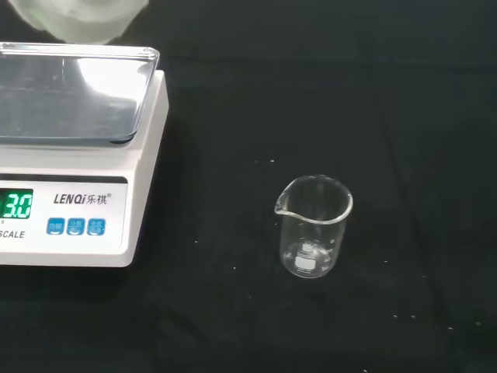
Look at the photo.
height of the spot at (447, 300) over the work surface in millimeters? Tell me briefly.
Relative to the work surface, the height of the spot at (447, 300) is 0 millimeters.

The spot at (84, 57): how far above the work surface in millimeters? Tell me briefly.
The spot at (84, 57) is 71 millimeters above the work surface.

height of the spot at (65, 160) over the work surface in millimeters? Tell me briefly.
Measured up from the work surface, the spot at (65, 160) is at 61 millimeters.

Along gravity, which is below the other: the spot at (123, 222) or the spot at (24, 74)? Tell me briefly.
The one that's lower is the spot at (123, 222).

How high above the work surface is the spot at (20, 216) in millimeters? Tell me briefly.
Measured up from the work surface, the spot at (20, 216) is at 41 millimeters.

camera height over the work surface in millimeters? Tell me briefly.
The lens's height over the work surface is 343 millimeters.

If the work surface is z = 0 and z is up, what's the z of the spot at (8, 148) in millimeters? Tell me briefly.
The spot at (8, 148) is 65 millimeters above the work surface.

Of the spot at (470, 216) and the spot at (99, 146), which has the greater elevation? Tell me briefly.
Of the spot at (470, 216) and the spot at (99, 146), the spot at (99, 146) is higher.

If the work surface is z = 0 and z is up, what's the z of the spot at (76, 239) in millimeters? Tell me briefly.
Relative to the work surface, the height of the spot at (76, 239) is 35 millimeters.

